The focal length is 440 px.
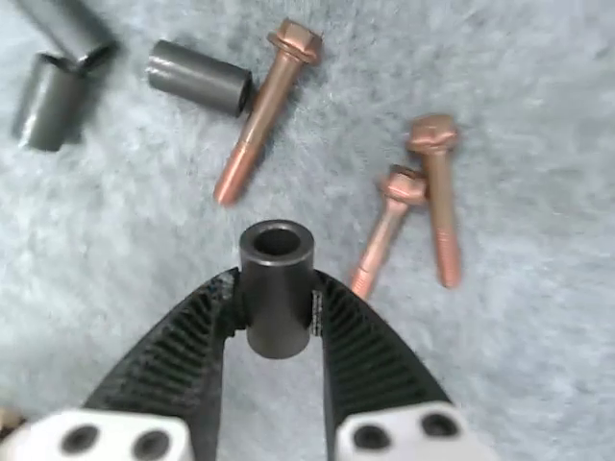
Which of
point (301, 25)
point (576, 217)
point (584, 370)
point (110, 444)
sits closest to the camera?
point (110, 444)

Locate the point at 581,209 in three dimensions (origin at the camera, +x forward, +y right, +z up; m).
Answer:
(0.180, 0.115, 0.006)

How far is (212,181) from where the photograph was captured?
0.183 meters

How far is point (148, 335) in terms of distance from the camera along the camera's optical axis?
101 millimetres

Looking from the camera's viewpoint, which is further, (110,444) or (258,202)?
(258,202)

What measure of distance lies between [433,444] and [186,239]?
14.4 centimetres

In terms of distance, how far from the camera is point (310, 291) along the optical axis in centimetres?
12.4

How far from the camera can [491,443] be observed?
0.225 meters

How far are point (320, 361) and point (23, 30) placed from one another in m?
0.187

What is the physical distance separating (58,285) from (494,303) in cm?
20.0

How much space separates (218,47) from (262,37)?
0.056 feet

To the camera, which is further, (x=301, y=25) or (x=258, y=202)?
(x=258, y=202)

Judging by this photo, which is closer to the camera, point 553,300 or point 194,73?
point 194,73

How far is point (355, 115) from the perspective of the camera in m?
0.170

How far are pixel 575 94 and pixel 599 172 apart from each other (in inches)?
1.32

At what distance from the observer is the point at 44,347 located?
217mm

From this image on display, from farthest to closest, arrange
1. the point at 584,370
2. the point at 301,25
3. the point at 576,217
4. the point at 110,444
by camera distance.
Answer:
the point at 584,370
the point at 576,217
the point at 301,25
the point at 110,444

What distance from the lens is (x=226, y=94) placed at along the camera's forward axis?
154 millimetres

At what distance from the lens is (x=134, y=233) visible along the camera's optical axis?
0.636 ft

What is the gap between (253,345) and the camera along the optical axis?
130 millimetres

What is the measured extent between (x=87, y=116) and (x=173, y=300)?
0.287ft

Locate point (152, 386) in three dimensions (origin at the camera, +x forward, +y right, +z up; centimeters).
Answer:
(8.8, -3.0, -3.2)

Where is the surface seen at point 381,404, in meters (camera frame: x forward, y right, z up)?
(0.084, 0.015, -0.034)
